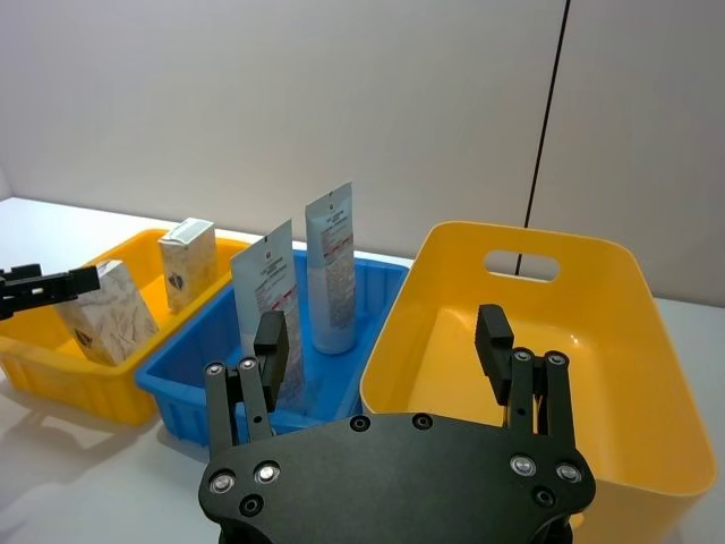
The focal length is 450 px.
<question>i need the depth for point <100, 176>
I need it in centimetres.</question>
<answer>76.5cm</answer>
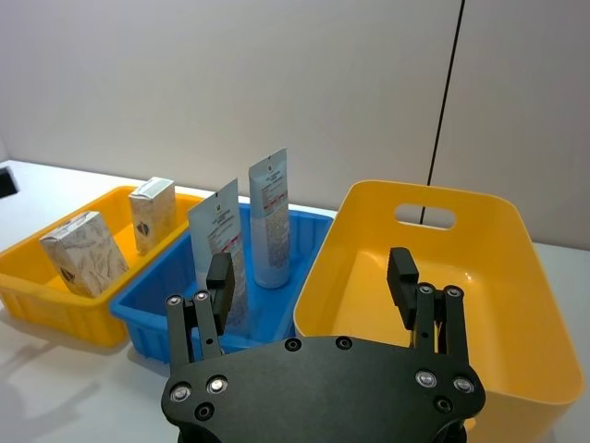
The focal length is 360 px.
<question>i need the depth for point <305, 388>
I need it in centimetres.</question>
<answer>10.9cm</answer>
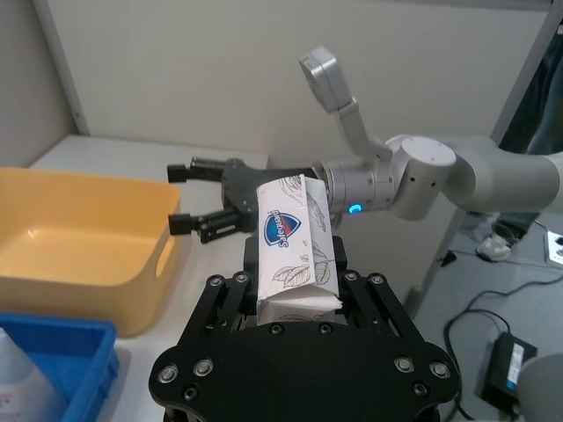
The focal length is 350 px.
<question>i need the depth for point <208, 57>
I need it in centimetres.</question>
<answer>75.5cm</answer>
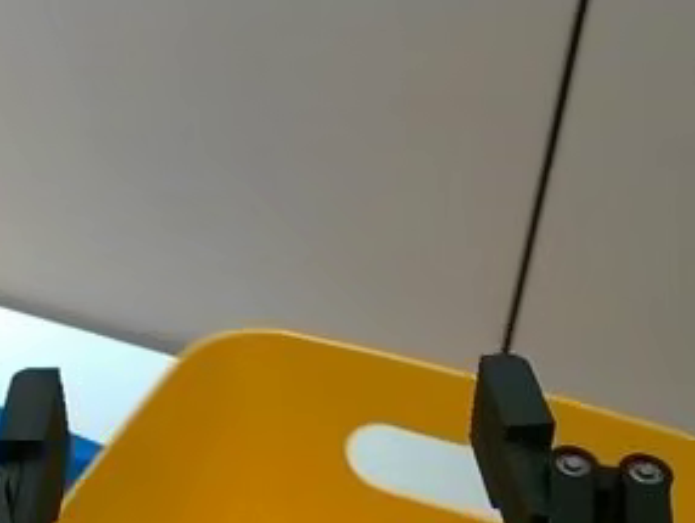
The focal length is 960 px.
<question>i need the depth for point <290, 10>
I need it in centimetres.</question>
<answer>40.4cm</answer>
